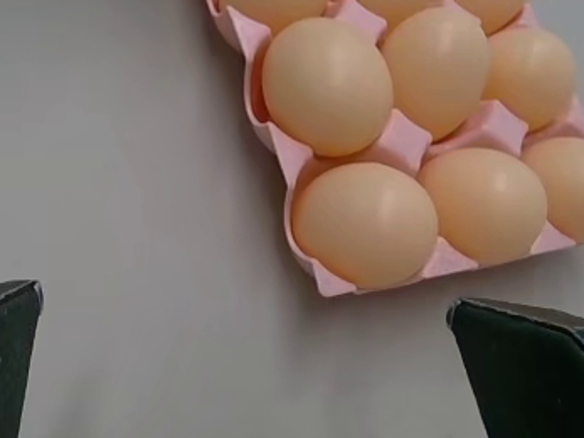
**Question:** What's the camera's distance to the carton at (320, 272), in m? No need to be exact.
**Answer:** Approximately 0.21 meters.

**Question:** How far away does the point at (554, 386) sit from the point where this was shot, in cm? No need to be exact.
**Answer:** Approximately 8 centimeters.

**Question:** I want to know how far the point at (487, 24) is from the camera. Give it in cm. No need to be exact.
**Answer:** Approximately 28 centimeters.

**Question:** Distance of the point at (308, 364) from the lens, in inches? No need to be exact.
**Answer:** Approximately 9 inches.

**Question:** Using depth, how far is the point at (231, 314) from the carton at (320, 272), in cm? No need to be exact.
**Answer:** Approximately 4 centimeters.

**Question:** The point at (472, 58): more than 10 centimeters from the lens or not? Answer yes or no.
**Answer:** Yes.

